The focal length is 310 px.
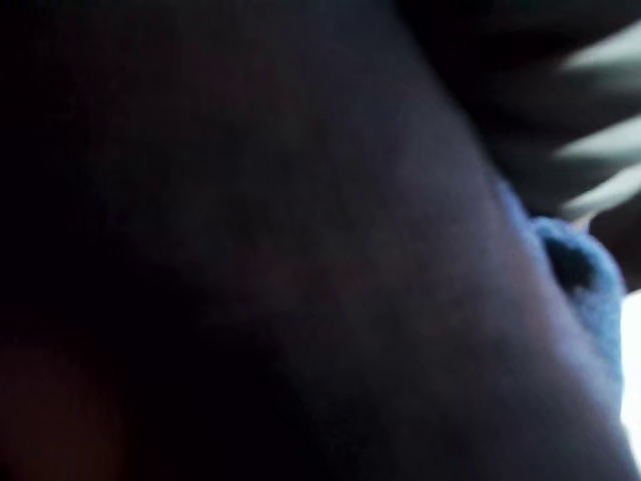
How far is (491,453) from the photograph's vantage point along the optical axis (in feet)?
0.165

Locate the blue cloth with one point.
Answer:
(580, 271)

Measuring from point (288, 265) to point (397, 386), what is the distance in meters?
0.028

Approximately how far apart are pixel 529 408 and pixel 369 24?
77 mm

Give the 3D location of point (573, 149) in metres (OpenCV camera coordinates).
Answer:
(0.048, -0.021, 0.061)

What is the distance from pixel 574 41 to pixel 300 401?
0.072 meters

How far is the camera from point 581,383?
60 millimetres

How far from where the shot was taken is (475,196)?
0.061 m

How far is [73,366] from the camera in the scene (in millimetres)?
56

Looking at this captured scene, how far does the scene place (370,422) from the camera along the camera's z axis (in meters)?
0.053

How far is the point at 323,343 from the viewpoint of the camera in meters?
0.056

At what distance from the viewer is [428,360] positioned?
0.180 feet

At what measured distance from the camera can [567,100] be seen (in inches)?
2.27

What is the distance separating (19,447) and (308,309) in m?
0.052

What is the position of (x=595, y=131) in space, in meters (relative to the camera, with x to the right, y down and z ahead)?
(0.050, -0.024, 0.058)
